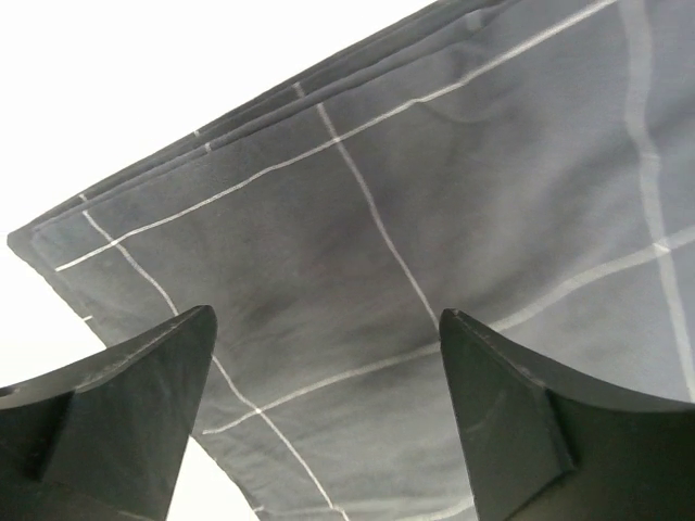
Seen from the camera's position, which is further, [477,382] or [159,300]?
[159,300]

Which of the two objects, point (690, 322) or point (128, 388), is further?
point (690, 322)

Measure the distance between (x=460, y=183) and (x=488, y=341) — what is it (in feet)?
0.204

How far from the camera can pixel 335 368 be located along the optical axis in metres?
0.185

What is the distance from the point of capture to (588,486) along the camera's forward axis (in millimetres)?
64

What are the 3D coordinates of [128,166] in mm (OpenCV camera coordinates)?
(-74, -35, 147)

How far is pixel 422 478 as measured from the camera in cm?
21.7

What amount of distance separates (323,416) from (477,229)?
0.110 metres

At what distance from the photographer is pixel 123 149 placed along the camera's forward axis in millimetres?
145

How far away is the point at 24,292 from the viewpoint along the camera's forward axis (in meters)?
0.170

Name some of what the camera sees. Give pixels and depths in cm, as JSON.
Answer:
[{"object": "cloth", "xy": [434, 217], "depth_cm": 15.3}]

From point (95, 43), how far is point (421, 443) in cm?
20.8

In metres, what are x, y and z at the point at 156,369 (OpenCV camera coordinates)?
(-0.046, 0.025, 0.104)

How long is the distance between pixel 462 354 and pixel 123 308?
0.133m

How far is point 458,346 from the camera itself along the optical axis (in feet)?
0.419

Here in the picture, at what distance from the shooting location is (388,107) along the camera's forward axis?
13.6 centimetres

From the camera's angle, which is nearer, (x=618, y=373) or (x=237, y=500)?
(x=618, y=373)

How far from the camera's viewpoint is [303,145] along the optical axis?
0.465ft
